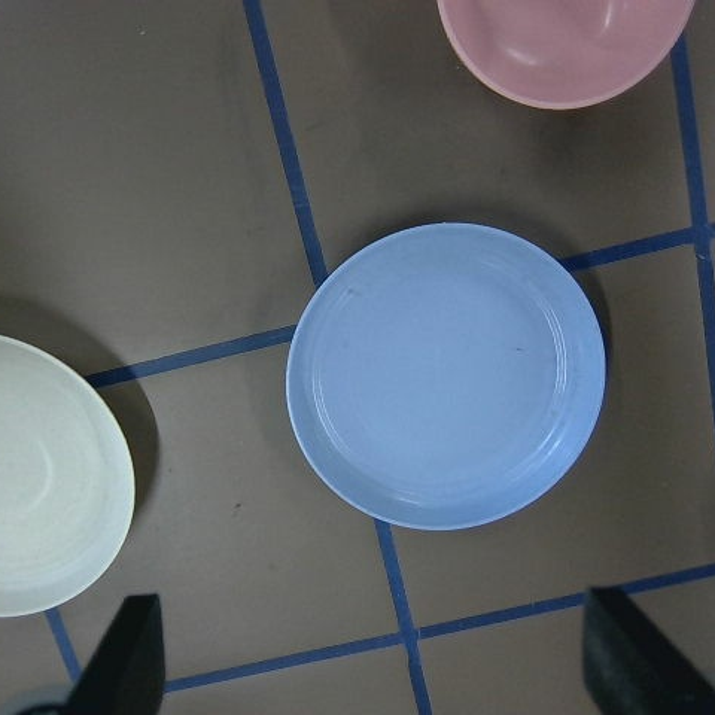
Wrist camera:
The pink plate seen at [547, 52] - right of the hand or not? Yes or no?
yes

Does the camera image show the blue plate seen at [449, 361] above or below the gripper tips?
above

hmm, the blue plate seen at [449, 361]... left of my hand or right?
right

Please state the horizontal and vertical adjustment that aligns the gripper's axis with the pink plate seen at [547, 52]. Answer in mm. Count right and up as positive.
123, 215

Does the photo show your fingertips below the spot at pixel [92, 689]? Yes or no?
no

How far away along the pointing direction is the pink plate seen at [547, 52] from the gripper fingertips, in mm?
267

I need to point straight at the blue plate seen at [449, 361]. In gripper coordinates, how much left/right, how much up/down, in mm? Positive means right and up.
74, 28

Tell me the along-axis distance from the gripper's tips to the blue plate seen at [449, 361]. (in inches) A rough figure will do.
12

